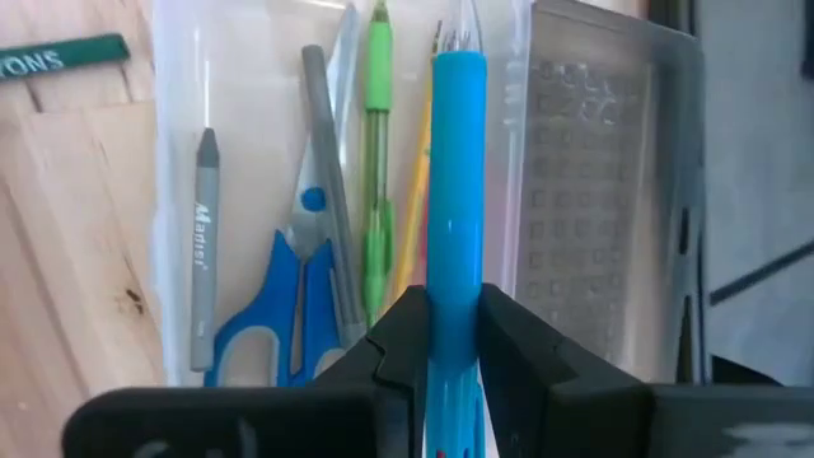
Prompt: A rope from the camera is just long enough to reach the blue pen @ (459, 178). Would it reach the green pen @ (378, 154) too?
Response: No.

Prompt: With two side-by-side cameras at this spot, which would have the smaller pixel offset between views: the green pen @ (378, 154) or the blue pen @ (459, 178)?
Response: The green pen.

